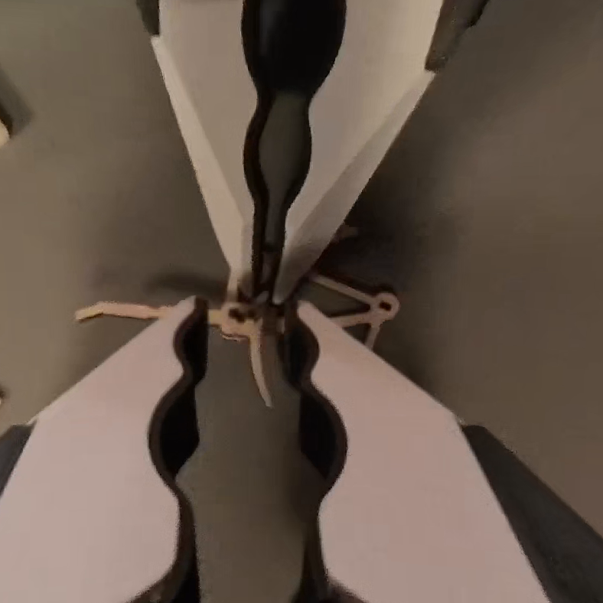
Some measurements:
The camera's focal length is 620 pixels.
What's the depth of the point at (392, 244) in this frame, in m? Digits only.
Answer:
0.181
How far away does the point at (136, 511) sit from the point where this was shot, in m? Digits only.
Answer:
0.076
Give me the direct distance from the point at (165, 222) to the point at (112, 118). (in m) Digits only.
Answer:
0.039
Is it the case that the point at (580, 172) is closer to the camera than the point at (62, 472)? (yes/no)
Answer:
No
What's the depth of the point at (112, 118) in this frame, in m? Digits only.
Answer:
0.192
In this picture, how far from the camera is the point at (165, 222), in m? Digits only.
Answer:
0.181
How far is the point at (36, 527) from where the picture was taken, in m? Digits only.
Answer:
0.073
